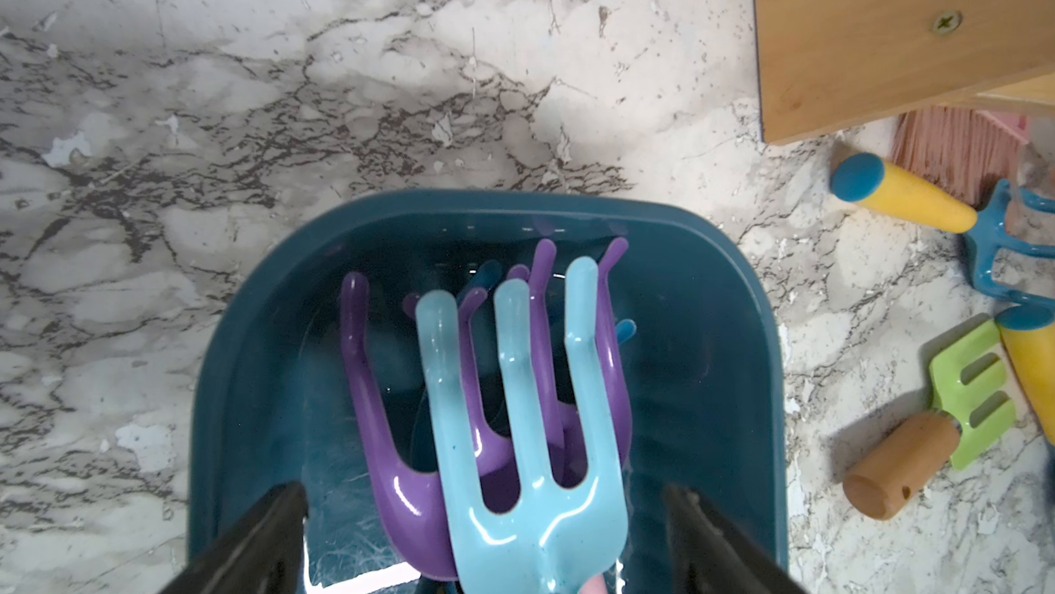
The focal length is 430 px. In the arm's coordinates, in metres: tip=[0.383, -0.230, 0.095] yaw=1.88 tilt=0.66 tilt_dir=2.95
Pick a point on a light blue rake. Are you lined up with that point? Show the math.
Light blue rake: at (527, 469)
Spot straight below the gripper: (455, 475)
Gap right in the picture ≈ 0.021 m
Gap up in the picture ≈ -0.001 m
Picture right, in the arm's axes = (cos(yaw), sin(yaw)) = (cos(1.88), sin(1.88)) = (-0.304, 0.953)
Picture up, in the arm's axes = (-sin(yaw), cos(yaw)) = (-0.953, -0.304)
Move = gap right × picture right + gap up × picture up = 0.021 × (-0.304, 0.953) + (-0.001) × (-0.953, -0.304) = (-0.005, 0.020) m
Goal = tip + move = (0.383, -0.230) + (-0.005, 0.020) = (0.378, -0.210) m
Distance to move = √((-0.005)² + 0.020²) = 0.021 m
Lined up (within 0.02 m)? 0.021 ≥ 0.02, so no
